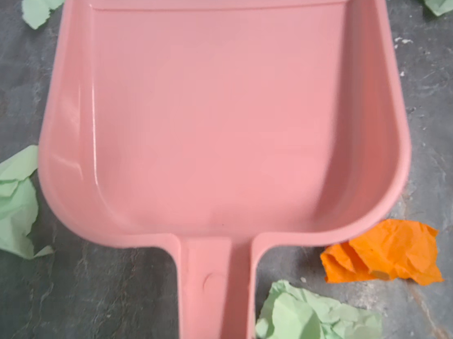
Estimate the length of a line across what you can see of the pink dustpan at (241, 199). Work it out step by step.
True span ~ 12.1 cm
Edge pixels: (51, 207), (399, 193)
Span in the image = sqrt((399 - 51)**2 + (207 - 193)**2) = 348 px
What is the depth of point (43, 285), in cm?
18.4
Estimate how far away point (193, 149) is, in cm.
13.0
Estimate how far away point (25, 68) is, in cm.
22.0
